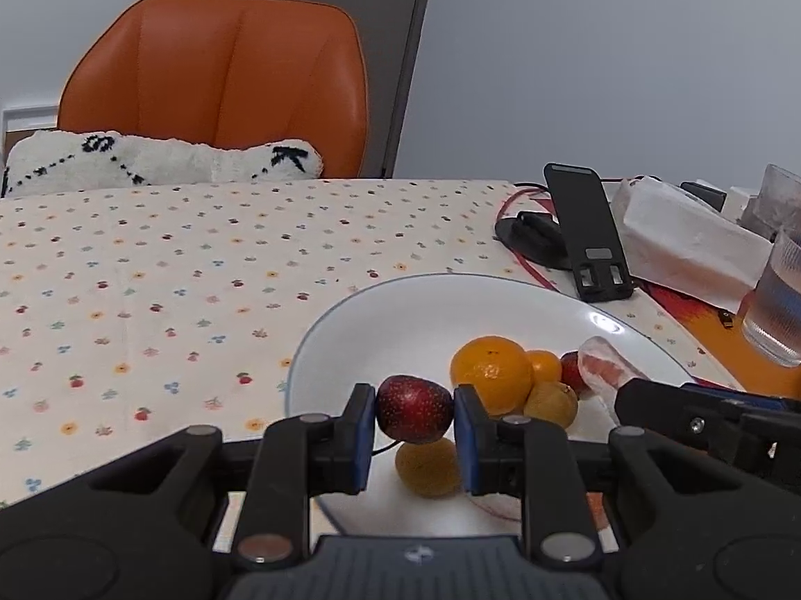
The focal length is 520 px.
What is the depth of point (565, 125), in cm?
112.3
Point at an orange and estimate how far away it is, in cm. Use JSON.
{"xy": [493, 366], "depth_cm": 23.1}
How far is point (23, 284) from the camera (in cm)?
25.5
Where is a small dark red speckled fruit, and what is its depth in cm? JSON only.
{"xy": [413, 406], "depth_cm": 14.1}
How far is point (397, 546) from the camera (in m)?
0.06
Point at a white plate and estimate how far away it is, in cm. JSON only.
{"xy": [405, 325], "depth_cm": 26.2}
